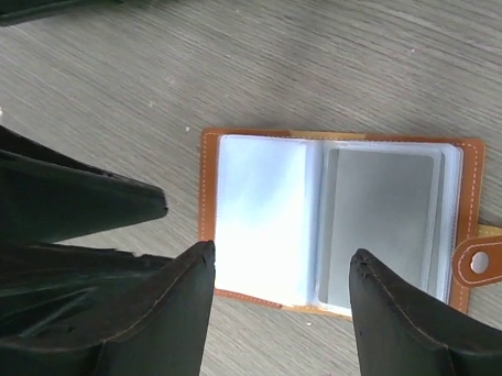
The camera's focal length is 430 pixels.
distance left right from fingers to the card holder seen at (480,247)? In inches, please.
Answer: right by 3.3
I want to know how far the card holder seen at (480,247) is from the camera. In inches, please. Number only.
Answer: 7.1
